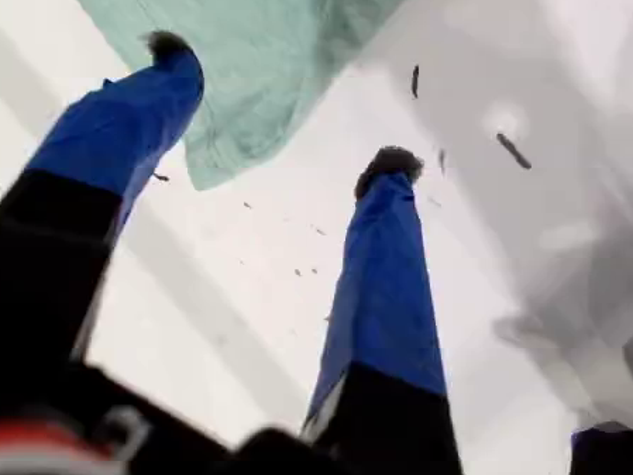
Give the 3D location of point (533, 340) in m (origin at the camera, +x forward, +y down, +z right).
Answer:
(0.257, 0.039, 0.081)

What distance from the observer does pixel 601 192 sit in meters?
0.21

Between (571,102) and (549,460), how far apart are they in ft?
0.52

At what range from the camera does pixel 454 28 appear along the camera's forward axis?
0.681ft

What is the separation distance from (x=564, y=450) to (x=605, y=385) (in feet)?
0.14

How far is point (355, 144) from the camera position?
0.25 metres

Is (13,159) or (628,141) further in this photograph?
(13,159)

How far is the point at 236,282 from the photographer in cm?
31.7

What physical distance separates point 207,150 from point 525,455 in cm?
18.2

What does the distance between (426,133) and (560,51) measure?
5.3 cm

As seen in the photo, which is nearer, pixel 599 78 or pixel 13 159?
pixel 599 78

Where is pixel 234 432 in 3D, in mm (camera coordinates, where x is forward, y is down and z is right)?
(378, 104, -43)

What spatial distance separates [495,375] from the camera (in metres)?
0.28

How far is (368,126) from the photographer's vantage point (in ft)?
0.79

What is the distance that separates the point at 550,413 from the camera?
0.891 ft

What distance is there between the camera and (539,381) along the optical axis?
0.27 metres

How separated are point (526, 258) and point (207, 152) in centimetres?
12.9

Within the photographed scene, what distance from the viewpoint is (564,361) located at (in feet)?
0.84

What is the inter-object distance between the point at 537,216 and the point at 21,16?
22.5cm

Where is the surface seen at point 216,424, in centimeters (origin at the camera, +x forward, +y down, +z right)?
(38.2, 10.1, -5.4)
